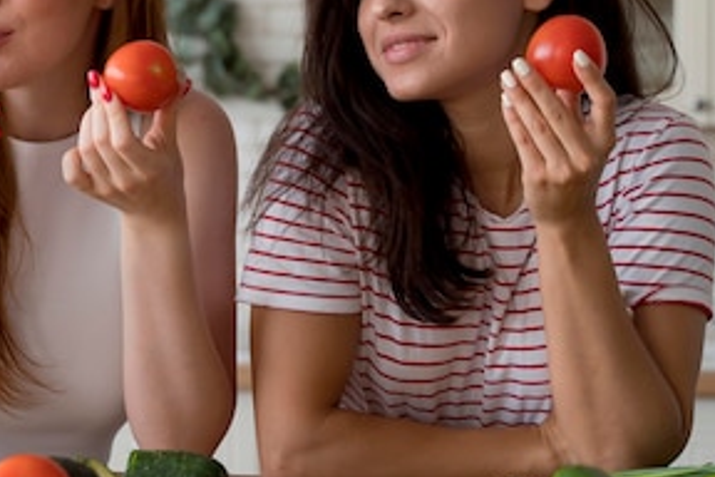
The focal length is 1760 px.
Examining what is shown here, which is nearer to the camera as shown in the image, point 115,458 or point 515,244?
point 515,244

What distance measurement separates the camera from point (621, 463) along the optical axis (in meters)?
2.10

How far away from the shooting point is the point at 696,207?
89.5 inches

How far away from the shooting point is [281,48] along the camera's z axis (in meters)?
4.59

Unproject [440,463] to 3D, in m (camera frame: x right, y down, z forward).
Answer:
(0.09, 0.26, 2.05)

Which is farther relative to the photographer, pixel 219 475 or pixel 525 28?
pixel 525 28

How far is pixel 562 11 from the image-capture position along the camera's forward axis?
2.41 meters

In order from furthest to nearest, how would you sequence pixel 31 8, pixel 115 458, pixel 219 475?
pixel 115 458
pixel 31 8
pixel 219 475

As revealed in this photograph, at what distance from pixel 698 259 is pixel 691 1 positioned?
84.3 inches

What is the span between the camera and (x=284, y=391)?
214cm

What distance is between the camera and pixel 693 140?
2.31 meters

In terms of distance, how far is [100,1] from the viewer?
92.6 inches

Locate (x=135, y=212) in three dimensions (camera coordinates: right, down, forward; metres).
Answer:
(-0.26, -0.03, 2.08)

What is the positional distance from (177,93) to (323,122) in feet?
1.18

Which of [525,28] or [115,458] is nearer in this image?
[525,28]

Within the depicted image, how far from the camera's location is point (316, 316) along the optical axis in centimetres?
220

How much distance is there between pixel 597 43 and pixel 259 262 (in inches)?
20.0

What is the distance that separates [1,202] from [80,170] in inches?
15.1

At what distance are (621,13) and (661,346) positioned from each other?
0.47 m

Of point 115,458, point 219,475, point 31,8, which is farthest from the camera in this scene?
point 115,458

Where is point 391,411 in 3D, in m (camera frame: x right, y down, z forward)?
(0.04, 0.22, 2.30)

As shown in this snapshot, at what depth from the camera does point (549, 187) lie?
1.96 m

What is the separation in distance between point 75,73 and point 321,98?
13.4 inches
